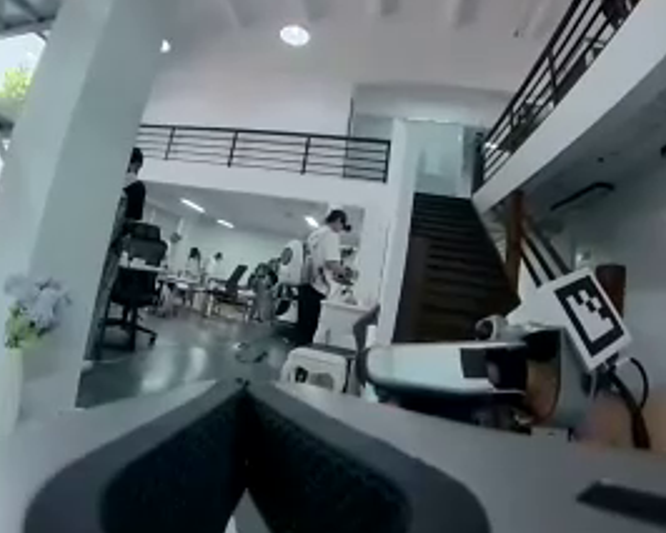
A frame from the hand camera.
### Say which is more distant from the camera: the point at (494, 384) or the point at (374, 48).
[A] the point at (374, 48)
[B] the point at (494, 384)
A

### Is the point at (579, 43) at less than 1 m from the camera?
[A] No
[B] Yes
A

### From the camera's viewpoint, is the point at (364, 369) closer in than the point at (126, 344)?
[A] No
[B] Yes
B

